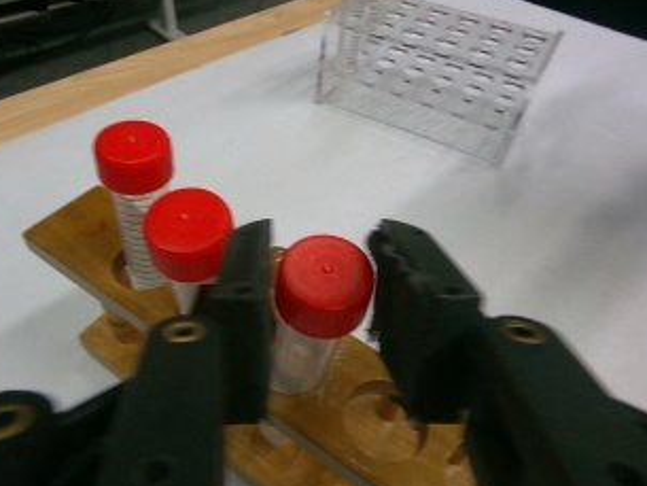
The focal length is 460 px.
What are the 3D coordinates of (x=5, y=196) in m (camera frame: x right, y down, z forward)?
(-0.208, -0.031, 0.282)

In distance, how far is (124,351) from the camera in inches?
7.94

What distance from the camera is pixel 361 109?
1.230 ft

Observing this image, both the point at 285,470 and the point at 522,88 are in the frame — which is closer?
the point at 285,470

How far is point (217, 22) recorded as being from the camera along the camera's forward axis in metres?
1.878

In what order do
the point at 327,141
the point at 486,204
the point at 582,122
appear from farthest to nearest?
1. the point at 582,122
2. the point at 327,141
3. the point at 486,204

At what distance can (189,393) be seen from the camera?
0.176 feet

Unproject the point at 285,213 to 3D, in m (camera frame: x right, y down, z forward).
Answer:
(-0.025, -0.019, 0.296)

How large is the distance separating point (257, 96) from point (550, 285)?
0.262 m

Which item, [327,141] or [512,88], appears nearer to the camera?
[512,88]

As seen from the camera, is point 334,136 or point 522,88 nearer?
point 522,88

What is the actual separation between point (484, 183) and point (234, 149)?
0.181 metres

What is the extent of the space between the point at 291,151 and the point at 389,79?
0.090 m

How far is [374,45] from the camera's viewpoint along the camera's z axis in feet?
1.105

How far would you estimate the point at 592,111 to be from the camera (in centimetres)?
41.5

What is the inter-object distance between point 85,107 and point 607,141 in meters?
0.436

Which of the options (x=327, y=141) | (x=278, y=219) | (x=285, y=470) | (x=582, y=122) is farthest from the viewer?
(x=582, y=122)

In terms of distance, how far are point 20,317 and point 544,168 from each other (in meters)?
0.356

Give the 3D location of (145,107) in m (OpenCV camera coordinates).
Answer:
(-0.145, -0.111, 0.364)

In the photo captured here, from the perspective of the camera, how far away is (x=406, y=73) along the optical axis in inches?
13.28

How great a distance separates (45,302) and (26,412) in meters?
0.212

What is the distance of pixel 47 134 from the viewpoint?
1.078 feet

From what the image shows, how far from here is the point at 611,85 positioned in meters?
0.448
